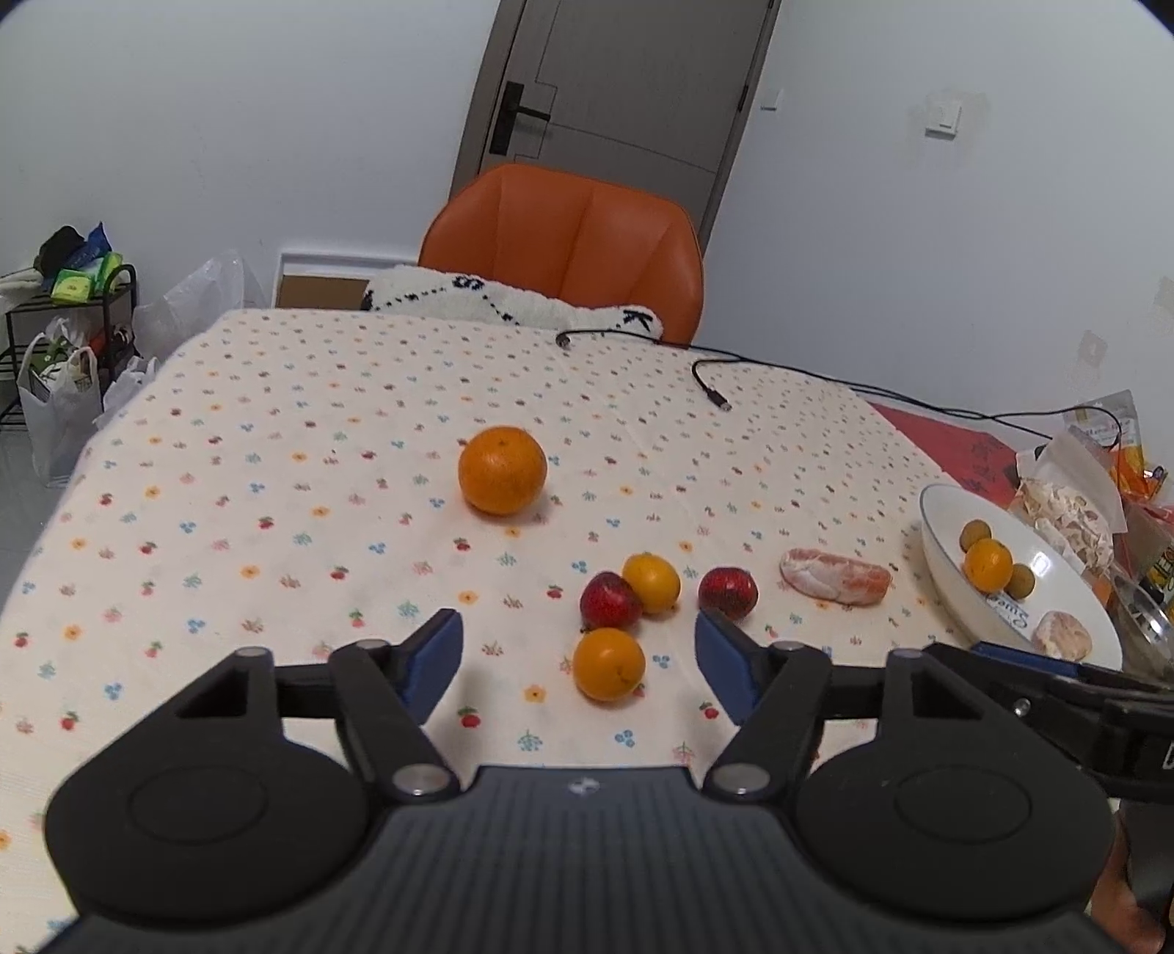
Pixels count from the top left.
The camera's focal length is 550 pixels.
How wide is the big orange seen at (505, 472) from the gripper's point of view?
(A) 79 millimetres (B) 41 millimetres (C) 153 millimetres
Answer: B
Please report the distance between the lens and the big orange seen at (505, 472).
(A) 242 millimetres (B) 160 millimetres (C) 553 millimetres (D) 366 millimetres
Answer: A
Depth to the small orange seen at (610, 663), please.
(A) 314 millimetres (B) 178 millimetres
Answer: B
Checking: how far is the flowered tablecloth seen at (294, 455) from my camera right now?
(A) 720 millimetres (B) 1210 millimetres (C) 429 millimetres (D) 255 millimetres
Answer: D
